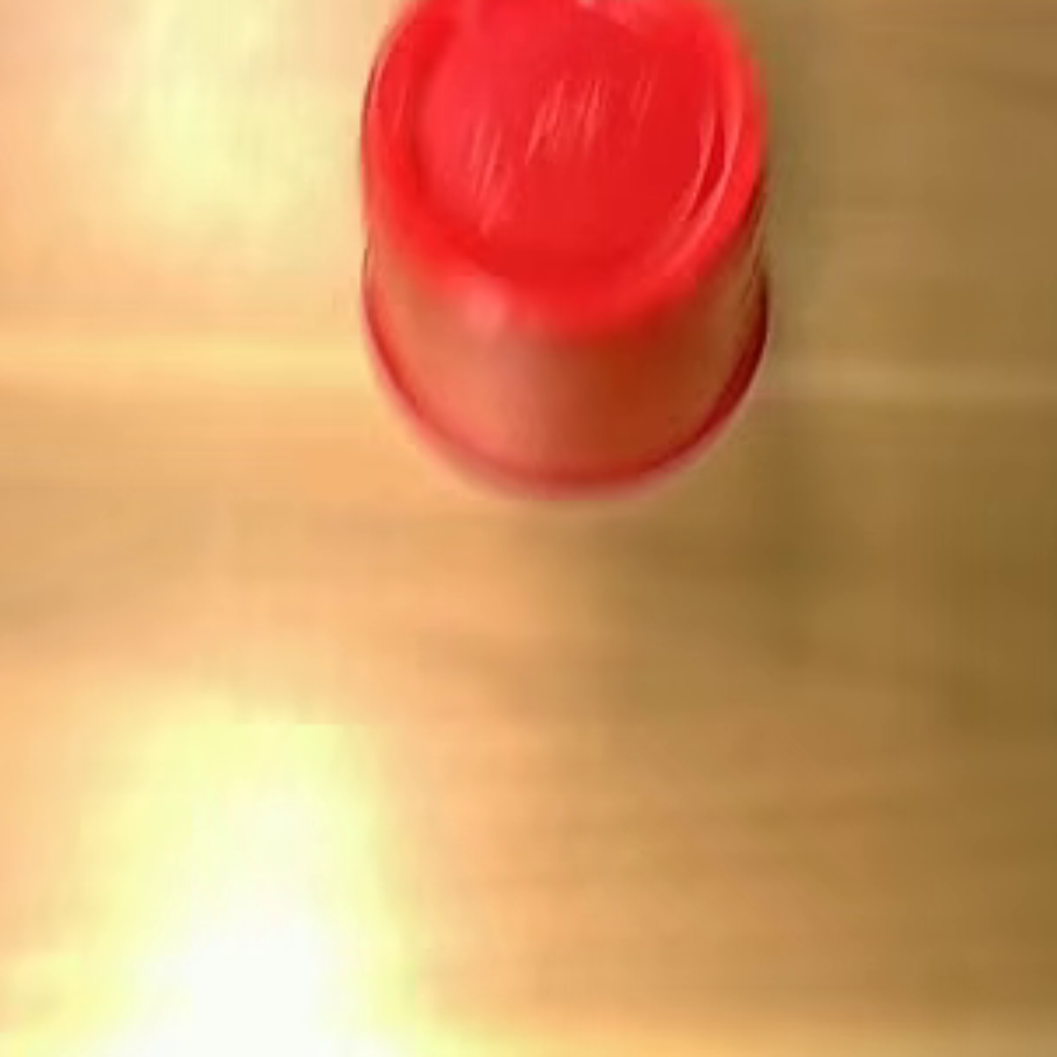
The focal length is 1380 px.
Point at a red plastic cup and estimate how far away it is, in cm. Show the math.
Pixel: (565, 106)
Endpoints: (369, 213), (761, 213)
Size in pixels = 761 - 369 = 392 px
Actual size ~ 6.0 cm
Depth = focal length * actual size / size in pixels = 1380 * 6.0 / 392 = 21.1 cm
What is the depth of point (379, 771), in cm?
32.1
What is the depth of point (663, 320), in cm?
21.9
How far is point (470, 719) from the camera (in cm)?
32.2
